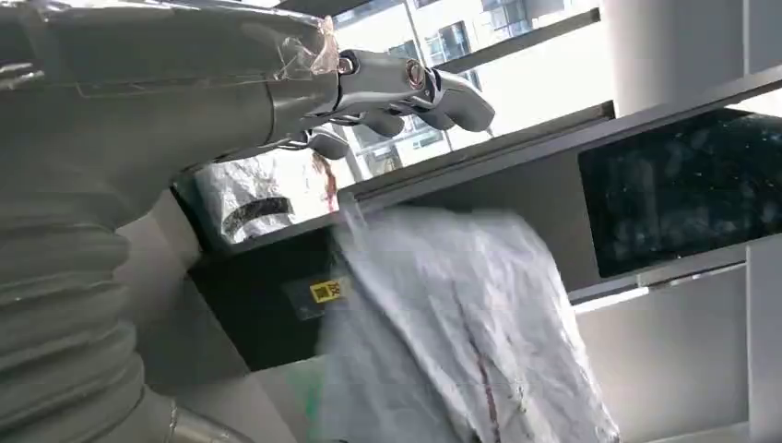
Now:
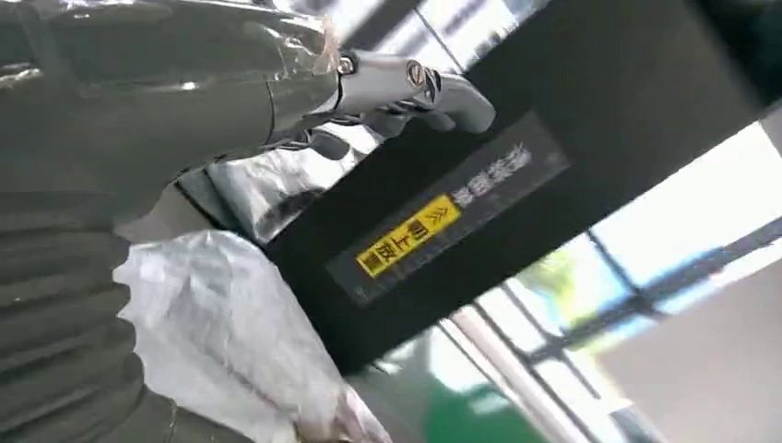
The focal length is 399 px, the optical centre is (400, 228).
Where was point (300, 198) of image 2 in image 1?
[266, 204]
